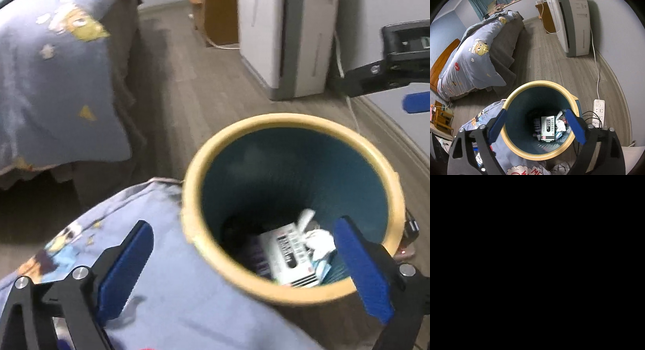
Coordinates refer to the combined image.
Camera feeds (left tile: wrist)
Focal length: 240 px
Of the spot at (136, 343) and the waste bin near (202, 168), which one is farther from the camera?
the waste bin near (202, 168)
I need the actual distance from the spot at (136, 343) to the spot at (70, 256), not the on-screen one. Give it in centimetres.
13.2 cm
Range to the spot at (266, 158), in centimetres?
36.5 cm
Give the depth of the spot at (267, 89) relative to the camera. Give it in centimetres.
82.4 cm
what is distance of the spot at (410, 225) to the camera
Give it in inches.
13.4 in
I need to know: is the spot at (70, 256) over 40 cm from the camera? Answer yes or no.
no
